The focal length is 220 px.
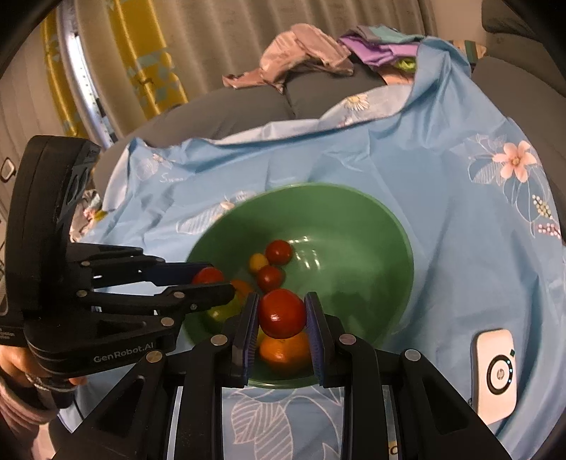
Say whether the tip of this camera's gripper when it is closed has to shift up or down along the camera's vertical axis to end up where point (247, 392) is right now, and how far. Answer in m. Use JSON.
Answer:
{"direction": "down", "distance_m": 0.104}

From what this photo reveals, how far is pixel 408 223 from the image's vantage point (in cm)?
26.0

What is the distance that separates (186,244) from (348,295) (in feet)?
0.865

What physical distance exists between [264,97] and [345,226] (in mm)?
469

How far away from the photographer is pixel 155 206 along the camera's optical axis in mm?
438

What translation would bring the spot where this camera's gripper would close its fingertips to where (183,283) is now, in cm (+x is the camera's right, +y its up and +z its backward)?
(-8.1, 0.3, -3.3)

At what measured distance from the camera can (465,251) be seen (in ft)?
0.676

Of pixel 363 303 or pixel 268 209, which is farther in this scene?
pixel 268 209

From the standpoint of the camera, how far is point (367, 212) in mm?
200

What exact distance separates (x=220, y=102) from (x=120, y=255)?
549mm

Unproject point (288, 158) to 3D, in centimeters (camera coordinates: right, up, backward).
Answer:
(1.5, 18.5, -45.6)

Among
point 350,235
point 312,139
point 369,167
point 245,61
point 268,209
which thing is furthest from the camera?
point 245,61

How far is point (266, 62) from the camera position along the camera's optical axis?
17.61 inches

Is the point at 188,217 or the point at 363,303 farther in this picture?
the point at 188,217

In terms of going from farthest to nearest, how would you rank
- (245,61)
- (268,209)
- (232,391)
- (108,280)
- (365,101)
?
1. (245,61)
2. (365,101)
3. (268,209)
4. (232,391)
5. (108,280)

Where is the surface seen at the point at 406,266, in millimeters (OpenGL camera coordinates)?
(90, -17, -139)

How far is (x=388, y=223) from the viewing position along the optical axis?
0.565 feet

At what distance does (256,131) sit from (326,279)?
0.439 metres

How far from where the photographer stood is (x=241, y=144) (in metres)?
0.526

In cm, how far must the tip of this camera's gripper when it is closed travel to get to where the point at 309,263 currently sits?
12.8

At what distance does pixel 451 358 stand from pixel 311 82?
625 mm

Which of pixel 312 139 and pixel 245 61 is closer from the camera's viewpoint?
pixel 312 139

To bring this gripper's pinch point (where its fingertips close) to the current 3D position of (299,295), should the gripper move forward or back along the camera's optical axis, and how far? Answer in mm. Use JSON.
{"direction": "forward", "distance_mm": 101}

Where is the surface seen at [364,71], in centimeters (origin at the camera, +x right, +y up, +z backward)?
(22.4, 46.4, -42.4)

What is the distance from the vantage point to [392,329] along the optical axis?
0.112 metres

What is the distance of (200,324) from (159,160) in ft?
1.864

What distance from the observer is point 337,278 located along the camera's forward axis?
0.231 m
